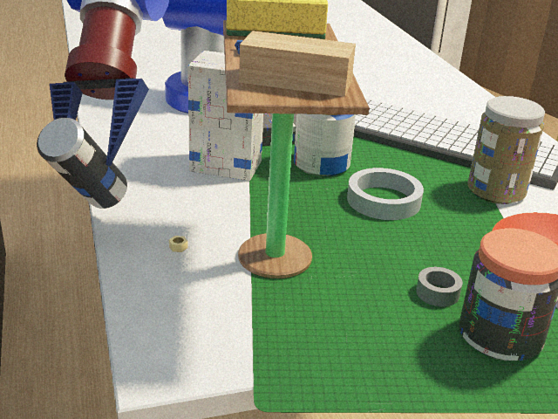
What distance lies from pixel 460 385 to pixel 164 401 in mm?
274

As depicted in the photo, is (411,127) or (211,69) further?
(411,127)

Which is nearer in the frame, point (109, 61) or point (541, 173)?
point (109, 61)

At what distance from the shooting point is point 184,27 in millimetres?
1161

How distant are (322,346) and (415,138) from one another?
0.495 metres

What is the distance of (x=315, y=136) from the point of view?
1001 millimetres

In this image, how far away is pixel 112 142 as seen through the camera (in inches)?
33.01

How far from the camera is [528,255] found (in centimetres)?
68.9

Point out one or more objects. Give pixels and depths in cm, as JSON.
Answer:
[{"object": "box", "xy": [219, 129], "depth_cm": 98.4}]

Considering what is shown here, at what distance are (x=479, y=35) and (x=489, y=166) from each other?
2.901 m

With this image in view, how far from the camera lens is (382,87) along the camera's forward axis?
53.14 inches

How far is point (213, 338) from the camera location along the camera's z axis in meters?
0.729

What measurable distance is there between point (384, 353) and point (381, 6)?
1.952 m

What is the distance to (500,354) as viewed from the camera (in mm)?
711

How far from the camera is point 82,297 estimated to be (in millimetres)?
2093

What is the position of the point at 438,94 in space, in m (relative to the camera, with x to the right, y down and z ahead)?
(0.289, -0.208, 1.334)

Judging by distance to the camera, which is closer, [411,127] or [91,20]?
[91,20]

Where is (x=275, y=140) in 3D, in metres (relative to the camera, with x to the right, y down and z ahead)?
(-0.003, -0.072, 0.768)
